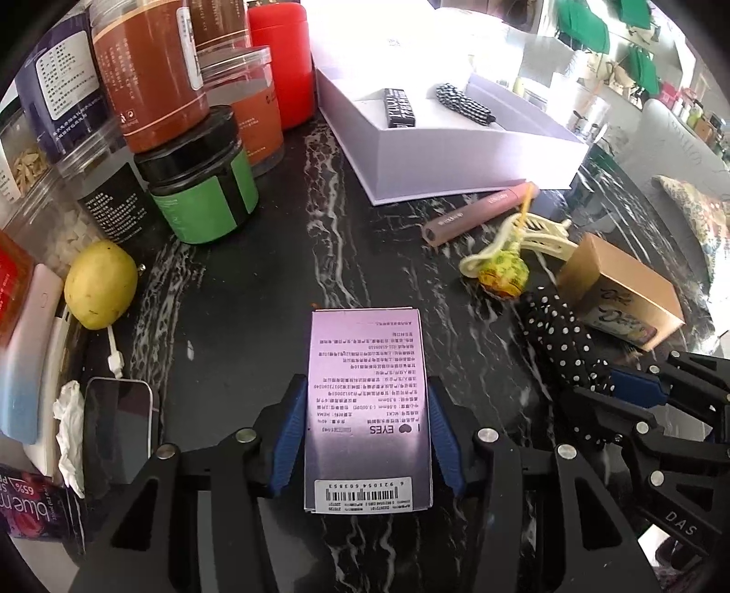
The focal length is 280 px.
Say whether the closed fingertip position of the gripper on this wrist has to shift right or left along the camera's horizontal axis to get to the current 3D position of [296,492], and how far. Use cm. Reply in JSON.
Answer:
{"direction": "left", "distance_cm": 2.9}

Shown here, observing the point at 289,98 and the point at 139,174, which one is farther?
the point at 289,98

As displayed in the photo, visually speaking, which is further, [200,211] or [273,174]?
[273,174]

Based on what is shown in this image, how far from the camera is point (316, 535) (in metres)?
0.09

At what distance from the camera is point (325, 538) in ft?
0.30

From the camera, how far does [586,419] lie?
95 mm

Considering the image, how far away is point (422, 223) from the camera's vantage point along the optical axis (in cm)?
17.7

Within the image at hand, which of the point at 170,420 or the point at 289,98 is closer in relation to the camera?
the point at 170,420

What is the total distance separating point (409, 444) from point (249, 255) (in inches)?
5.52

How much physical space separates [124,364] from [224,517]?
0.469 ft

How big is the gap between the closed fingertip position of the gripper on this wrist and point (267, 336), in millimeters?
53

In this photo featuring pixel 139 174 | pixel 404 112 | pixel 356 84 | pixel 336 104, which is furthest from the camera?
pixel 356 84

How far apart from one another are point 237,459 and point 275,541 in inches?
2.60

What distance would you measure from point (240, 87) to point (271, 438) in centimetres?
21.4

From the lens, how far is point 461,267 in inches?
5.80

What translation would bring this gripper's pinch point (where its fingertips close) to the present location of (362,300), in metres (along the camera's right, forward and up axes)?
(-0.001, 0.017, 0.039)

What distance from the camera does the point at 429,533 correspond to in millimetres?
91

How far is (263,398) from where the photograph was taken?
12.2 centimetres

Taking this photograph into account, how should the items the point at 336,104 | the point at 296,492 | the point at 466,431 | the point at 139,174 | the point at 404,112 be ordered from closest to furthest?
the point at 466,431 → the point at 296,492 → the point at 139,174 → the point at 336,104 → the point at 404,112

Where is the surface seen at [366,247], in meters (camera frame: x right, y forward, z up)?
(0.002, 0.166, 0.037)

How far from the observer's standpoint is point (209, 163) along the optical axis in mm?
125

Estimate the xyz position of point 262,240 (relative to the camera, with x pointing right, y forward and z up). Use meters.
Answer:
(-0.066, 0.170, 0.044)

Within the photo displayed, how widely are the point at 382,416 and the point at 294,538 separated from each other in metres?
0.07

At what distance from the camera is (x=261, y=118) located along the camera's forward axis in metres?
0.17

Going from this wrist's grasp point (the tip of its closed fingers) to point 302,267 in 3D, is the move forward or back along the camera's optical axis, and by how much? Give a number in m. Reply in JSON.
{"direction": "forward", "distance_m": 0.028}

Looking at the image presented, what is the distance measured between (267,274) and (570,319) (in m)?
0.17

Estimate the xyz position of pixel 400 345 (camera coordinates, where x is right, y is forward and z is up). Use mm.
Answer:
(16, 118, -15)
